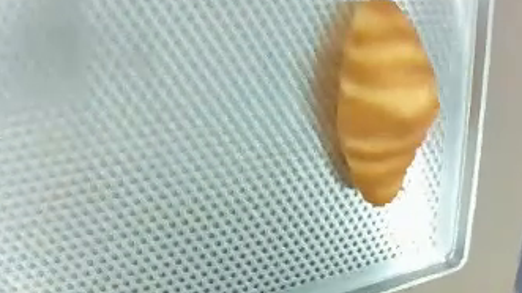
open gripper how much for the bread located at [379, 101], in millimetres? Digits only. 65
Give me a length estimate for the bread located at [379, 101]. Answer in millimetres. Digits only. 135
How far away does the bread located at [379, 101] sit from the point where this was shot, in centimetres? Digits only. 34.2
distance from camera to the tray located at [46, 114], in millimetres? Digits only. 299
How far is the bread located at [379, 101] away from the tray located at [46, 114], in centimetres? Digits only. 19.7
